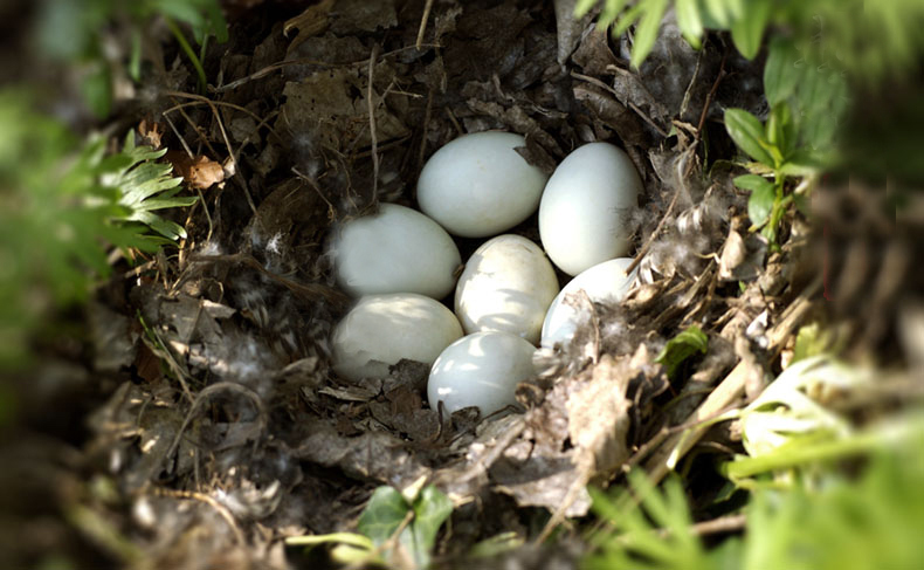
whats closer to the camera the dry brown leaf seen at [197, 170] or pixel [863, 76]
Use a full sentence.
Out of the dry brown leaf seen at [197, 170] and pixel [863, 76], closest to the camera is pixel [863, 76].
whats closer to the camera pixel [22, 29] or the clutch of eggs
Use a full sentence.
In this photo, of pixel [22, 29] and the clutch of eggs, the one closer to the camera is pixel [22, 29].
How far is the clutch of eggs seen at [491, 274] to the dry brown leaf seen at [197, 170] in centimeters? Use a full sentence.
The 3D distance between the clutch of eggs seen at [491, 274] and the dry brown leaf seen at [197, 170] comes to 13.7 centimeters.
closer to camera: pixel [777, 258] or the white egg seen at [588, 207]? Use a full sentence.
Looking at pixel [777, 258] and the white egg seen at [588, 207], the camera sits closer to pixel [777, 258].
Looking at this photo, what's the depth of pixel [332, 329] in centimeters? Use a full sentence.
The camera's distance to pixel [332, 329] comes out to 50.9 centimeters.
